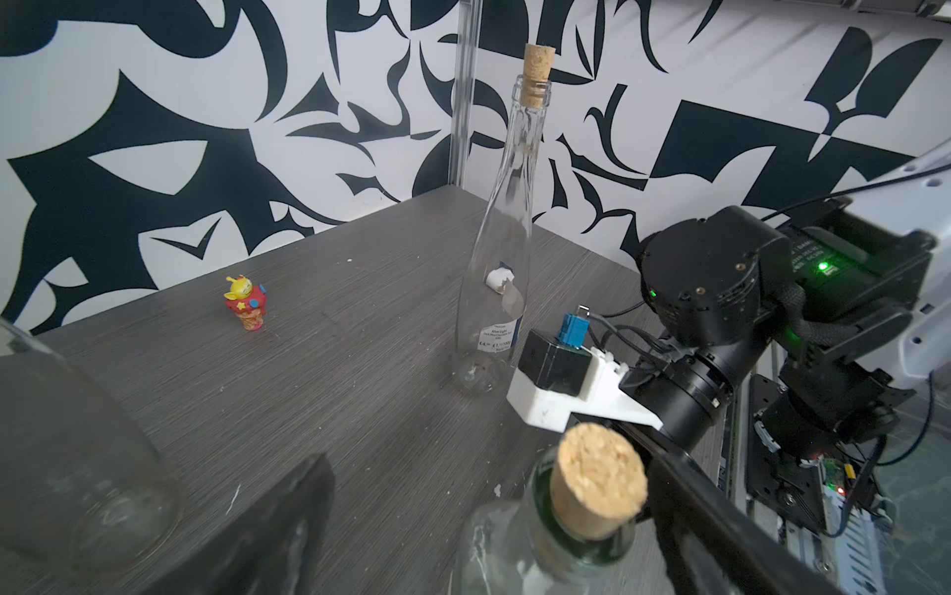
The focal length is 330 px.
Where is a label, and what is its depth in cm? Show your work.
Position in the image: (497, 337)
Endpoints: (478, 343), (516, 332)
Size in pixels = sqrt((516 - 478)**2 + (343 - 332)**2) = 40 px
Real size ~ 4.2 cm
Depth = focal length * real size / size in pixels = 330 * 4.2 / 40 = 34.6 cm
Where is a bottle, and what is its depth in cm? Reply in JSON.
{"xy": [592, 490], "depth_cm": 8.9}
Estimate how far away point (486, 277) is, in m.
0.319
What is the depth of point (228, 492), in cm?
30.1
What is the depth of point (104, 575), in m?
0.250
